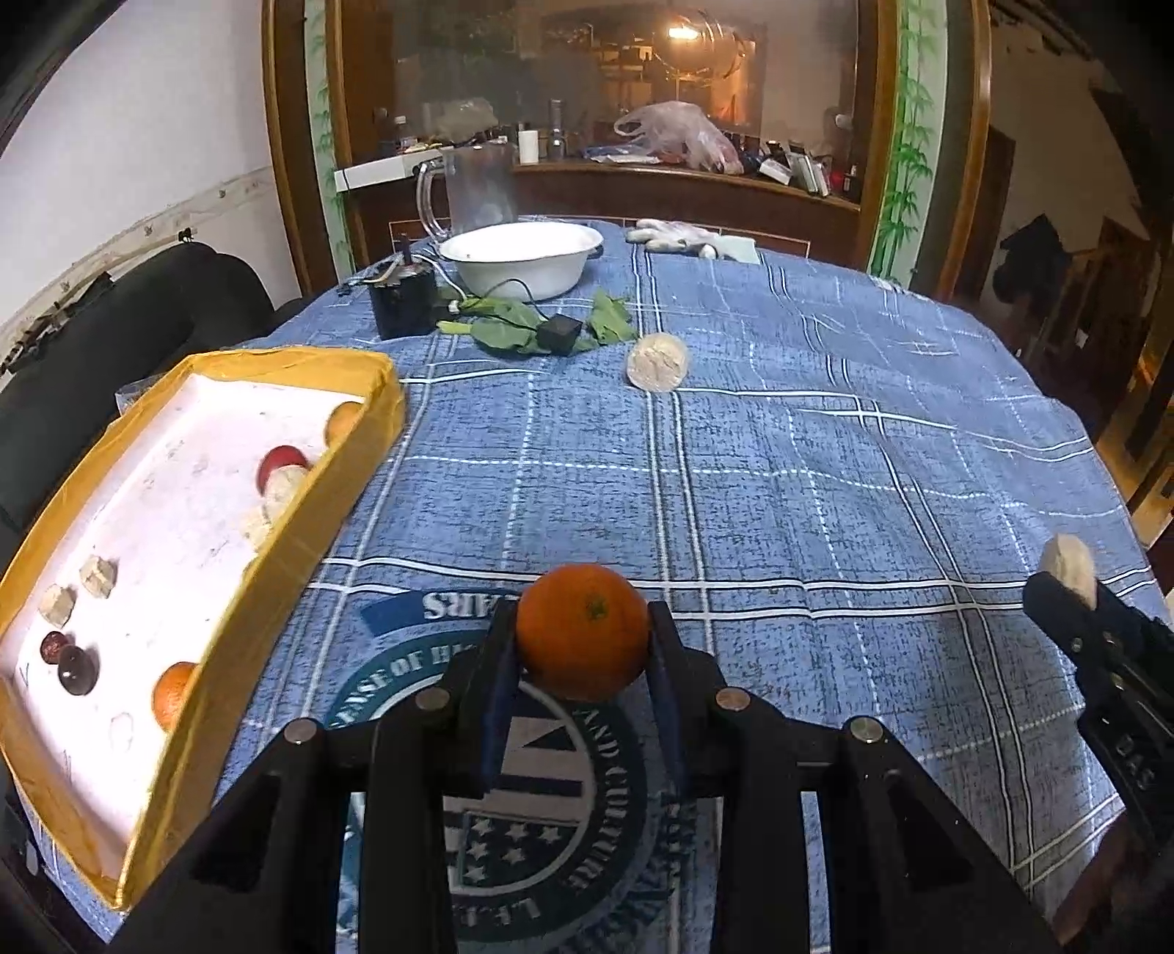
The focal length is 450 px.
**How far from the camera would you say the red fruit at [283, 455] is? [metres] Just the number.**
0.199

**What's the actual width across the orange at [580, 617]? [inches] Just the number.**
1.2

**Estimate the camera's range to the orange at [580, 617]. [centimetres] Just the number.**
9.6

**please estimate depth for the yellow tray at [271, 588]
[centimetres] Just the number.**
14.9

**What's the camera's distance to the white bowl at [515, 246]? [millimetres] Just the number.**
414

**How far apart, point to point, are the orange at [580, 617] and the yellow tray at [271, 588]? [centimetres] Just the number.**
13.6

